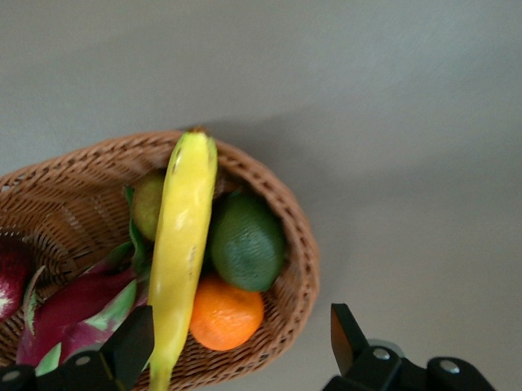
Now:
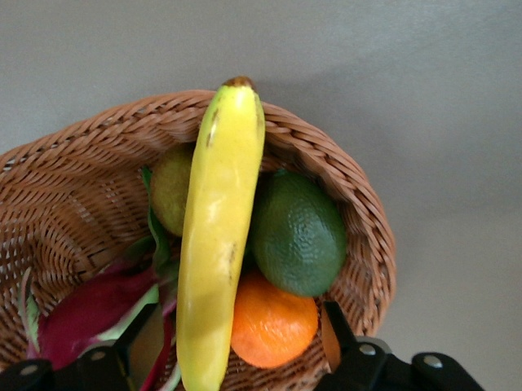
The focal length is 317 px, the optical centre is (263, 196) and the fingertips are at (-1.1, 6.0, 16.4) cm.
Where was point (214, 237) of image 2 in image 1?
[178, 241]
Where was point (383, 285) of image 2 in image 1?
[311, 284]
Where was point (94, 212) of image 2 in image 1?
[82, 220]
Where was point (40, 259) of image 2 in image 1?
[32, 259]
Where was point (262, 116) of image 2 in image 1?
[214, 153]
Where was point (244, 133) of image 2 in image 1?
[199, 166]
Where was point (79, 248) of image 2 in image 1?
[67, 251]
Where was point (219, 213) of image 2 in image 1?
[182, 223]
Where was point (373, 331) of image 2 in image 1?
[304, 320]
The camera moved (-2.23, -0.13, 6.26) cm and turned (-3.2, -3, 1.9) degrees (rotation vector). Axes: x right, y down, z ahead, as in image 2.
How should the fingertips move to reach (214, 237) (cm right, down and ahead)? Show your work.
Same point in image 1: (178, 241)
Lens distortion: small
Corrected for the turn = (178, 241) rotated by (3.2, 3, -1.9) degrees = (197, 225)
Parallax in x = 197 - 214 = -17 px
Pixels from centre = 197 - 263 = -66 px
Depth = (focal length * move right - pixels from centre * move ahead) / parallax = (317 * (-2.23) - (-66) * 6.26) / (-17) = (-706.91 - (-413.16)) / (-17) = -293.75 / (-17) = 17.3 cm
Right of the camera = (x - centre x) * depth / focal length = (214 - 263) * 17.3 / 317 = -2.7 cm
Down from the camera = (y - centre y) * depth / focal length = (237 - 196) * 17.3 / 317 = 2.2 cm
From the fingertips = (right, down, depth) - fingertips = (-2.7, 2.2, 17.3) - (-1.1, 6.0, 16.4) = (-1.6, -3.8, 0.9) cm
Is that point where the fingertips would close? no
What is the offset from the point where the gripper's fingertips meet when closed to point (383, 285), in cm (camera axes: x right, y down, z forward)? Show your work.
Same point in image 1: (311, 284)
Lens distortion: small
Corrected for the turn = (311, 284) rotated by (3.2, 3, -1.9) degrees = (330, 264)
Parallax in x = 330 - 383 = -53 px
Pixels from centre = 330 - 263 = 67 px
Depth = (focal length * move right - pixels from centre * move ahead) / parallax = (317 * (-2.23) - 67 * 6.26) / (-53) = (-706.91 - 419.42) / (-53) = -1126.33 / (-53) = 21.3 cm
Right of the camera = (x - centre x) * depth / focal length = (383 - 263) * 21.3 / 317 = 8.1 cm
Down from the camera = (y - centre y) * depth / focal length = (285 - 196) * 21.3 / 317 = 6.0 cm
From the fingertips = (right, down, depth) - fingertips = (8.1, 6.0, 21.3) - (-1.1, 6.0, 16.4) = (9.2, 0.0, 4.9) cm
Is that point where the fingertips would close? no
